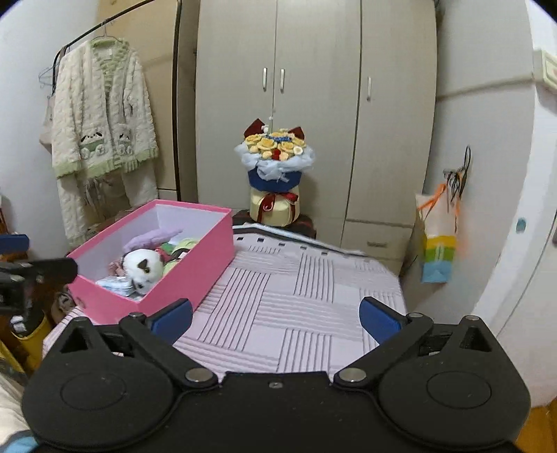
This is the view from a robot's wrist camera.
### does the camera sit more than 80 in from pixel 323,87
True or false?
false

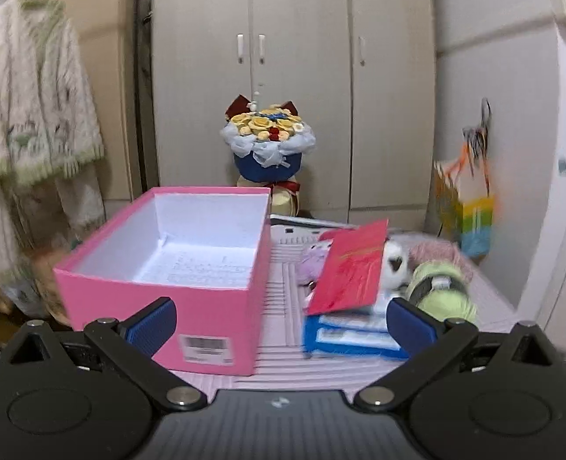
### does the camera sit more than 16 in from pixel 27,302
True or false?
true

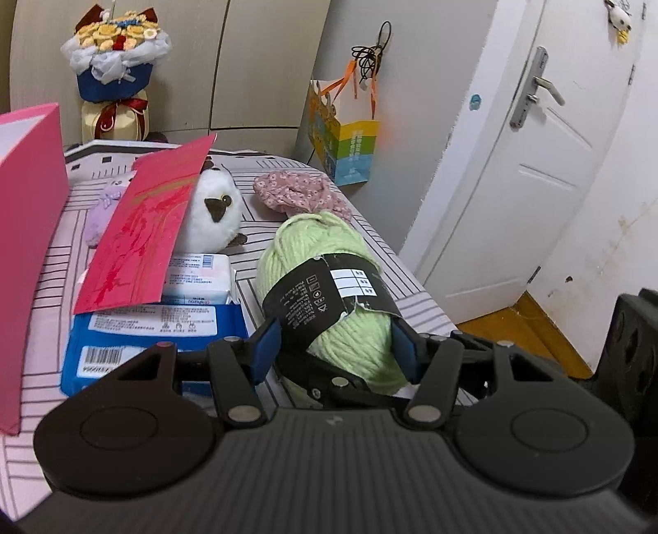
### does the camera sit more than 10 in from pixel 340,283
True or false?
false

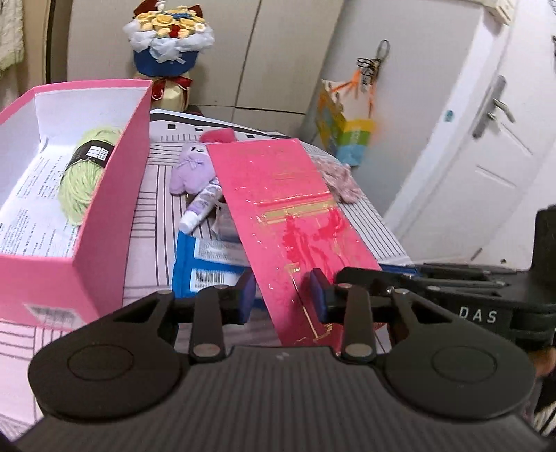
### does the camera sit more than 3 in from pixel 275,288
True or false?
true

